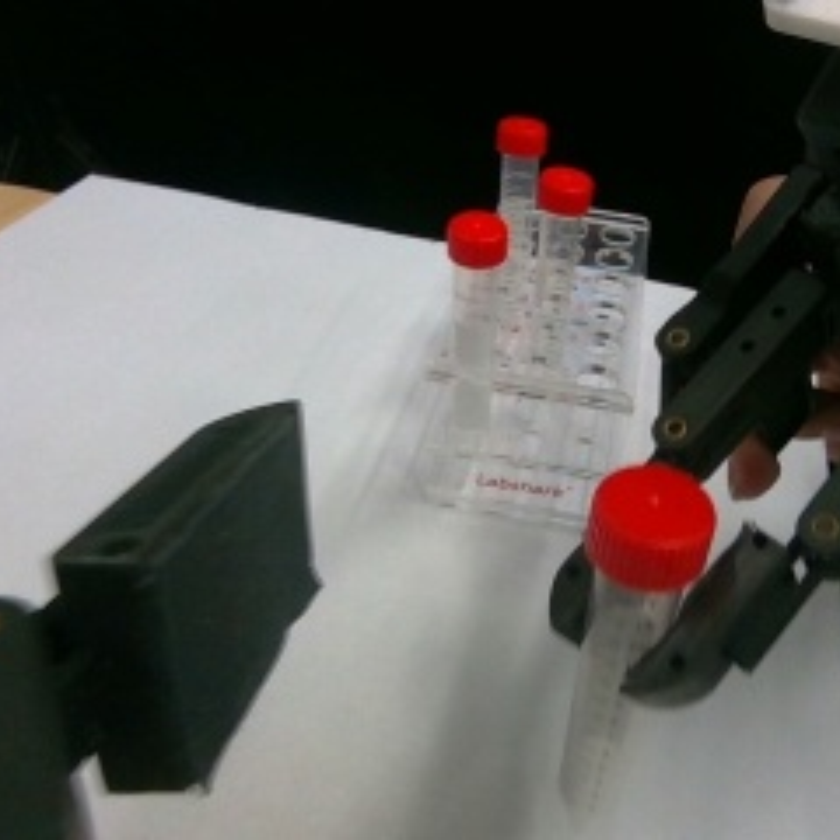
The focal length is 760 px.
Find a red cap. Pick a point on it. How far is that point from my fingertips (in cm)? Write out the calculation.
Where the fingertips would meet: pixel (596, 471), depth ≈ 11.4 cm
Red cap: pixel (652, 516), depth ≈ 13.1 cm
Forward = object depth - fingertip depth = 13.1 - 11.4 = 1.7 cm
Right of the fingertips ≈ 1.1 cm
Down from the fingertips ≈ 0.9 cm
Total distance = √(forward² + right² + down²) = √(1.7² + 1.1² + 0.9²) = 2.2 cm
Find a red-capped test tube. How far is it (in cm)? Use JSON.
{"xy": [477, 229], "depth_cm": 26.0}
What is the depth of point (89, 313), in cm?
41.0
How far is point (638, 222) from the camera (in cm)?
39.9
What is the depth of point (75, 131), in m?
1.278
